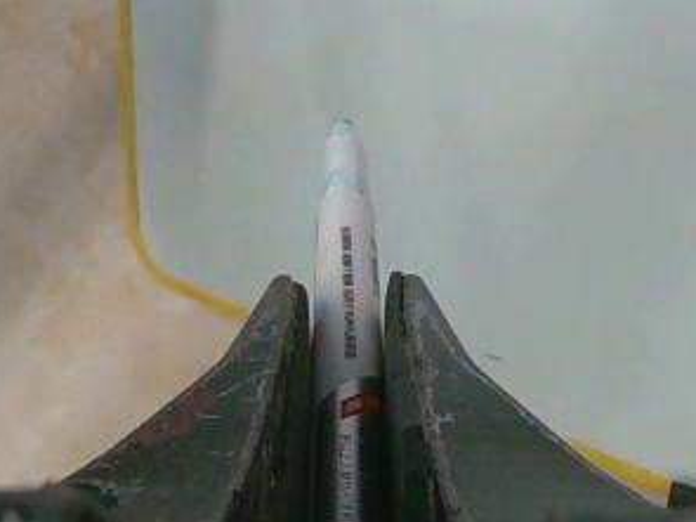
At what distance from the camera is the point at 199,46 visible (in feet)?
1.25

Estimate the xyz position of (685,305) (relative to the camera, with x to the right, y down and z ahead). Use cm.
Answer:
(10.8, 1.4, 32.7)

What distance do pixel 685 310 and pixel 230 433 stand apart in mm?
265

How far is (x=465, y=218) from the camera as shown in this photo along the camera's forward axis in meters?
0.36

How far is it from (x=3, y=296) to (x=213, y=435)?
45.1 cm

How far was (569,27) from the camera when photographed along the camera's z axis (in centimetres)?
30.4

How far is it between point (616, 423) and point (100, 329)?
0.25 m

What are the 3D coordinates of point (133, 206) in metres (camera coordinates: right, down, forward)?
(-0.092, -0.024, 0.443)

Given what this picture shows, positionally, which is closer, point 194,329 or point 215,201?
point 215,201

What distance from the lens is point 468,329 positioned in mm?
378

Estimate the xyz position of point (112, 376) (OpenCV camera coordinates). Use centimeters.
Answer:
(-10.6, 5.1, 47.4)

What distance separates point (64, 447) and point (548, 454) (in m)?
0.41

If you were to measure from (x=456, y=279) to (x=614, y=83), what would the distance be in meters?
0.10

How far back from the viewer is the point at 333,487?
0.11 metres

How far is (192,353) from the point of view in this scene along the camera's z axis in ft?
1.53

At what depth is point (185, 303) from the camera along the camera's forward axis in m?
0.48

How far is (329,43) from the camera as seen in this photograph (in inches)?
13.85

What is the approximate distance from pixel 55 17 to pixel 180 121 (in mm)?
235

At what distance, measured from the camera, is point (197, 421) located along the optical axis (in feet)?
0.31
